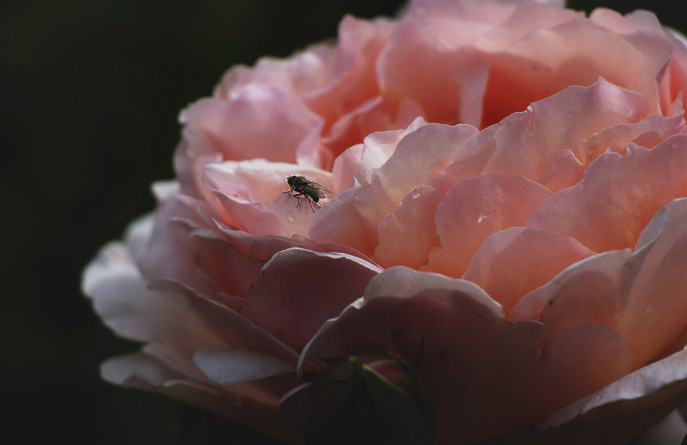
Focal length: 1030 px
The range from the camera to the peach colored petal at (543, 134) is 13.3 centimetres.
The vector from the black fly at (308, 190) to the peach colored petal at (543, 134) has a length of 3.3 centimetres.
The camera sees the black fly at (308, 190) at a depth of 14.3 centimetres.
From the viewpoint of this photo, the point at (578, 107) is 13.3 centimetres away.
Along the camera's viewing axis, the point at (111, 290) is 18.2 centimetres out.
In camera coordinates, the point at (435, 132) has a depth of 13.1 centimetres.
